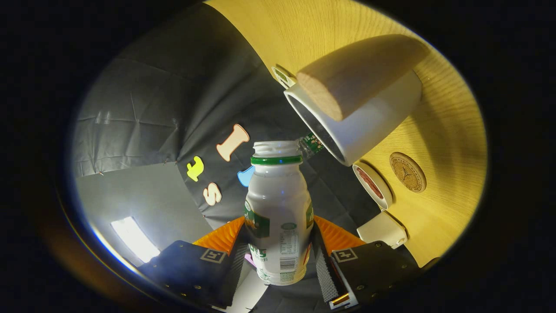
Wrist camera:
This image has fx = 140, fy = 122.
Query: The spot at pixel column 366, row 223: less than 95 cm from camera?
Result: yes
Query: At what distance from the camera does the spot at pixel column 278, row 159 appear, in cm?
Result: Close to 9.2 cm.
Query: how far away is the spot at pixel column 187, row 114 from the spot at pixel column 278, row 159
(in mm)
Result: roughly 1024 mm
